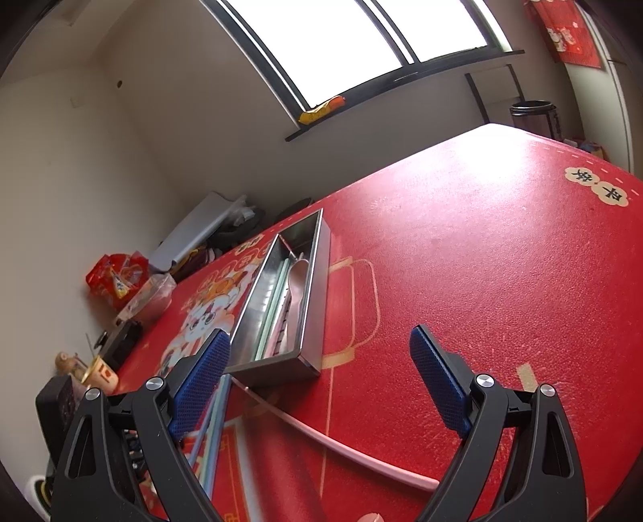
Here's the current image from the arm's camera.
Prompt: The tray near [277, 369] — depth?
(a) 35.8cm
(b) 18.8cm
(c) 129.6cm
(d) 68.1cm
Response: (b)

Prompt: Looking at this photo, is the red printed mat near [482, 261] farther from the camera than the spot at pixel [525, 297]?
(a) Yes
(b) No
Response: (a)

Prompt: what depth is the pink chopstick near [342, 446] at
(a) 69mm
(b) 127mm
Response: (b)

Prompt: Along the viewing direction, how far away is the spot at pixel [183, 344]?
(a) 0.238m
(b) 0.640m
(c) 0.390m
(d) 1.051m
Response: (c)

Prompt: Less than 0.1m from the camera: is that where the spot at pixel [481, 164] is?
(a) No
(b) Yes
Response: (a)

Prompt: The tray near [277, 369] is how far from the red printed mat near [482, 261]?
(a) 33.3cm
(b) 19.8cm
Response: (b)

